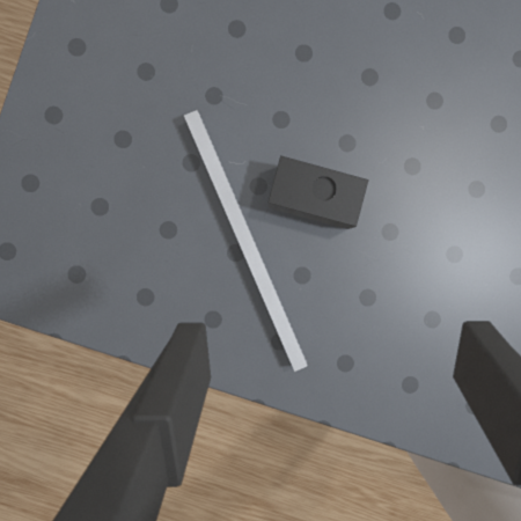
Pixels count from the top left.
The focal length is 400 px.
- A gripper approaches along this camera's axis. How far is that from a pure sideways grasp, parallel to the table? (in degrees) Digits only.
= 88
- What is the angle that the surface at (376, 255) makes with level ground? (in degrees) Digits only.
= 0
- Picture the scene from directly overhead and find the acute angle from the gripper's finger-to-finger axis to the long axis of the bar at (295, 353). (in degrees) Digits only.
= 67
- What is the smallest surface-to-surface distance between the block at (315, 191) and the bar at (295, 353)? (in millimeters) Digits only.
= 21
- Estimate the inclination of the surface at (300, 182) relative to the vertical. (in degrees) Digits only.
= 90
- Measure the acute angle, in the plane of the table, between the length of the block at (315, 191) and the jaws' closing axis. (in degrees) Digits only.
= 15
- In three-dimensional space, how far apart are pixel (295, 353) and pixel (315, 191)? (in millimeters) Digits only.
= 122
